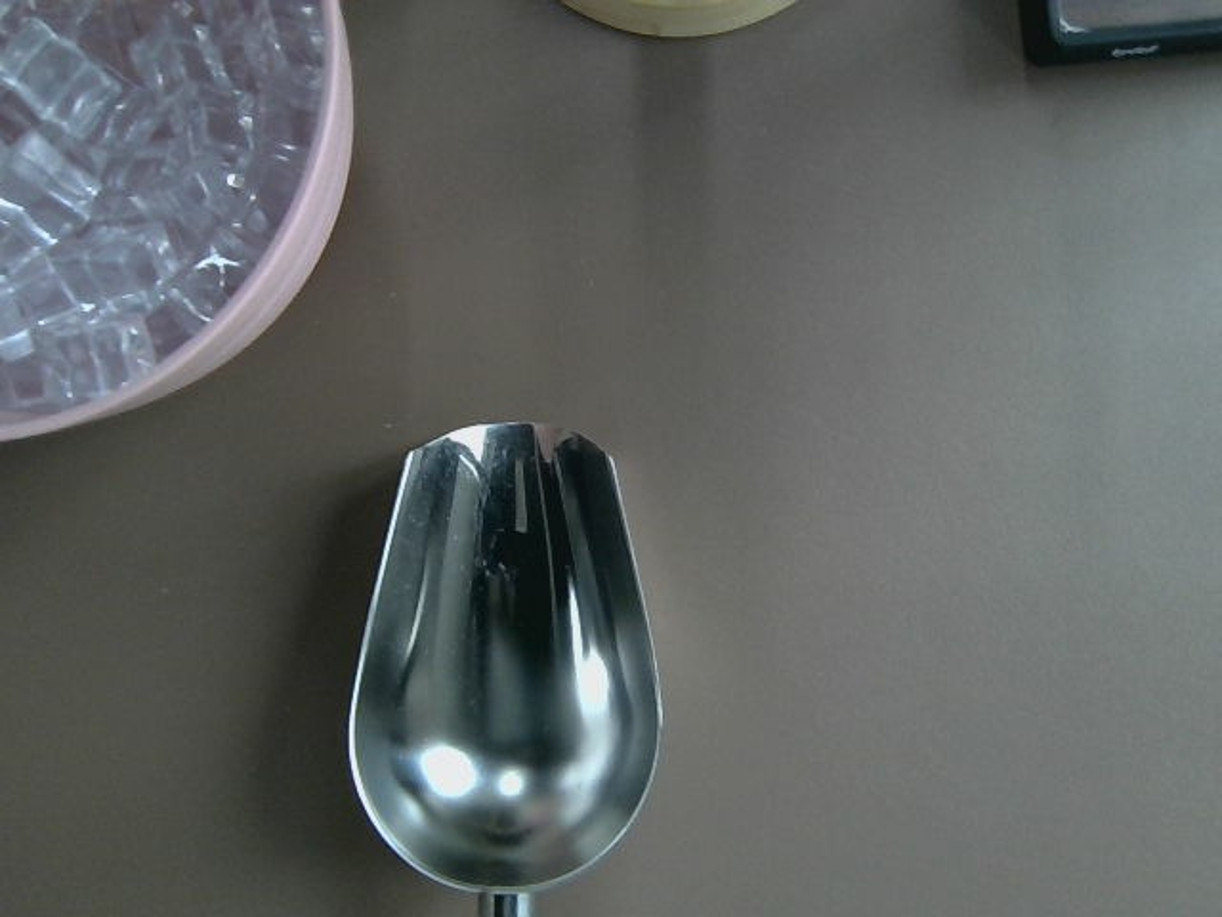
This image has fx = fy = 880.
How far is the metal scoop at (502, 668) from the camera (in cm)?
32.2
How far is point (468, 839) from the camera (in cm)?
31.5
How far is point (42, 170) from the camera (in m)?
0.307
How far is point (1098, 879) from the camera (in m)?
0.347
